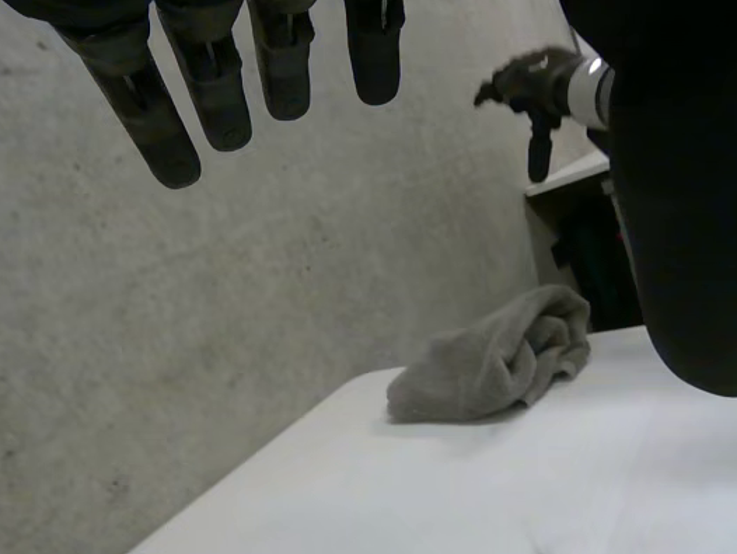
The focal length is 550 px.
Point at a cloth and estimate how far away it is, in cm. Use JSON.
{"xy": [492, 365], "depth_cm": 55.4}
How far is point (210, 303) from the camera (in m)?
0.788
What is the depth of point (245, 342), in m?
0.823
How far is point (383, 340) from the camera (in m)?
1.071
